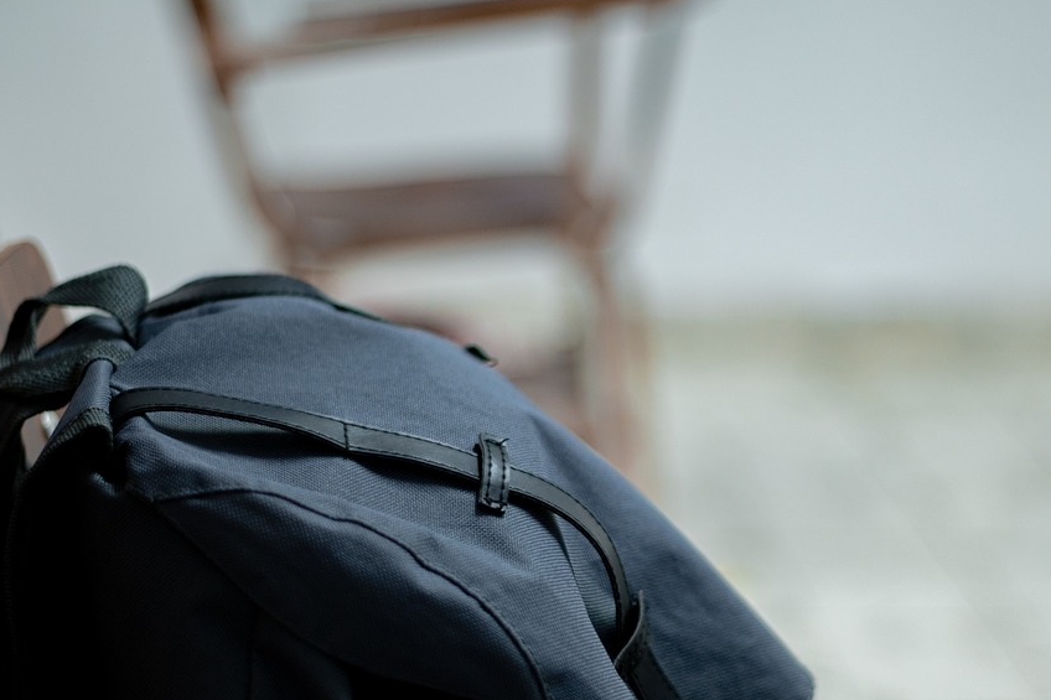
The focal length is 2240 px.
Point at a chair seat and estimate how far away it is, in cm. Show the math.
Location: (420, 210)
Opposite edges: (272, 216), (585, 200)
Size in pixels = sqrt((585 - 272)^2 + (216 - 200)^2) = 313 px
Real size: about 38.2 cm
Distance = focal length * real size / size in pixels = 2240 * 38.2 / 313 = 273.4 cm
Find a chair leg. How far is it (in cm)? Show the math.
Location: (612, 366)
Opposite edges: (599, 245), (627, 473)
Size in pixels = sqrt((627 - 599)^2 + (473 - 245)^2) = 230 px
Real size: about 28.7 cm
Distance = focal length * real size / size in pixels = 2240 * 28.7 / 230 = 279.5 cm
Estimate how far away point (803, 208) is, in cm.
344.1
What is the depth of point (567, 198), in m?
2.73
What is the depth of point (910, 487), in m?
3.01
